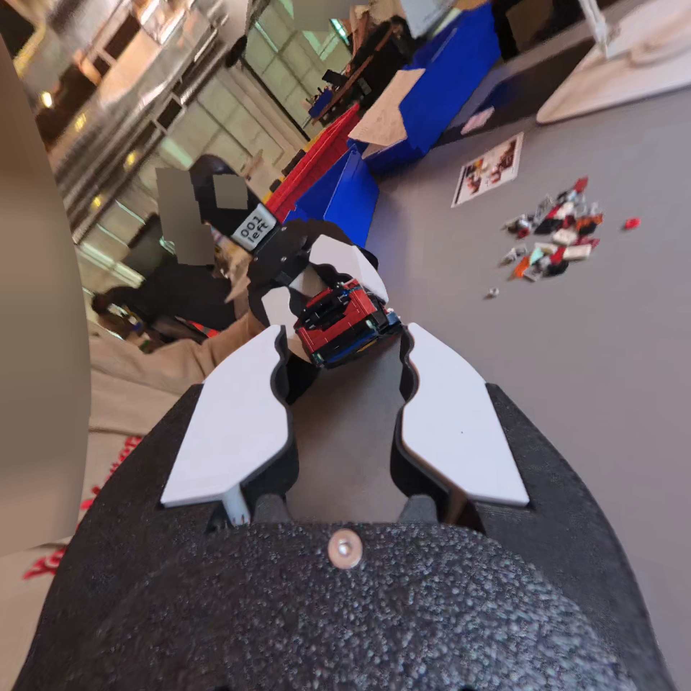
what depth is the spot at pixel (473,328) at
The distance from the camera to the spot at pixel (473,328) is 26.4 centimetres.
Depth check: which is nearer the camera, the red model located at (336,321) or the printed sheet located at (488,170)?
Measured from the camera, the closer of the red model located at (336,321) and the printed sheet located at (488,170) is the red model.
Tell me the distance from the viewpoint to the spot at pixel (153,31).
Relative to the camera, the spot at pixel (153,31) sits at a depth of 405.2 centimetres.
i need the depth for the spot at pixel (411,344)
The spot at pixel (411,344) appears at a camera distance of 11.2 centimetres.
The spot at pixel (374,72) is how far from the camera?
The spot at pixel (374,72) is at a depth of 293.9 centimetres.
Tell me how far into the scene the spot at pixel (41,596) sits, measured from the camera.
Relative to the camera, the spot at pixel (41,596) sits at a depth of 16.7 centimetres.
Does the spot at pixel (121,36) or the spot at pixel (546,297) sit farther from the camera?
Of the pair the spot at pixel (121,36) and the spot at pixel (546,297), the one farther out is the spot at pixel (121,36).
